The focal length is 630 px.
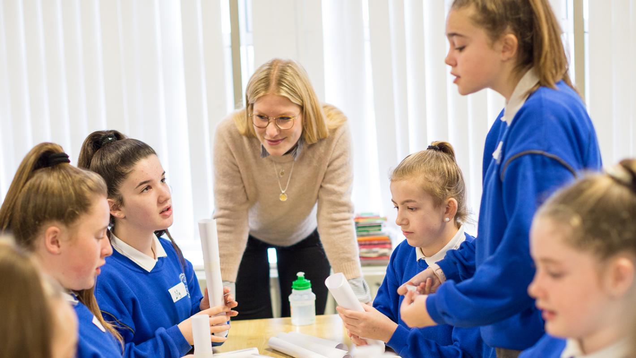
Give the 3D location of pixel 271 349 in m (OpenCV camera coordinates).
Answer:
(-0.14, 0.51, 1.90)

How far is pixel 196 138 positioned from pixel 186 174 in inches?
8.8

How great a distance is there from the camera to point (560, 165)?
3.84 feet

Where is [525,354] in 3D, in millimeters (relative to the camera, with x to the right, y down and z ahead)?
(401, 339, 1221)

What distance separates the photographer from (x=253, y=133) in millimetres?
2471

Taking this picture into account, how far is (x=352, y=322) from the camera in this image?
169 cm

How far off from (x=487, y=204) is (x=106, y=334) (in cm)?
95

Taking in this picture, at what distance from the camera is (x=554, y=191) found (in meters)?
1.16

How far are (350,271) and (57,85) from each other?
206 cm

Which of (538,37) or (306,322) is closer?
(538,37)

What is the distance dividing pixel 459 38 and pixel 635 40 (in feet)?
8.11

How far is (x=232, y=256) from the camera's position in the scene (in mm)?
2486

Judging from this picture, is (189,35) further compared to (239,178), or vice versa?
(189,35)

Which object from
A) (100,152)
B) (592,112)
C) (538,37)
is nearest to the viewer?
(538,37)

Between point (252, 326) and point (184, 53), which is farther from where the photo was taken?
point (184, 53)

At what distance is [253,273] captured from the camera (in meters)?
2.76

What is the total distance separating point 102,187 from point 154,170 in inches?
15.6

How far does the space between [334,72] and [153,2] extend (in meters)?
1.05

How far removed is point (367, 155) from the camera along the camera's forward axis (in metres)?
3.50

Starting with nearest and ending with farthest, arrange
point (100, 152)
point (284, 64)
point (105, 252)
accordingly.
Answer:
point (105, 252), point (100, 152), point (284, 64)

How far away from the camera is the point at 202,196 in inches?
140

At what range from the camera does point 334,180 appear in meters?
2.53

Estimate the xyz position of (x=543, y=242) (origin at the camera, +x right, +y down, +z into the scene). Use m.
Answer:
(0.36, 0.10, 1.00)
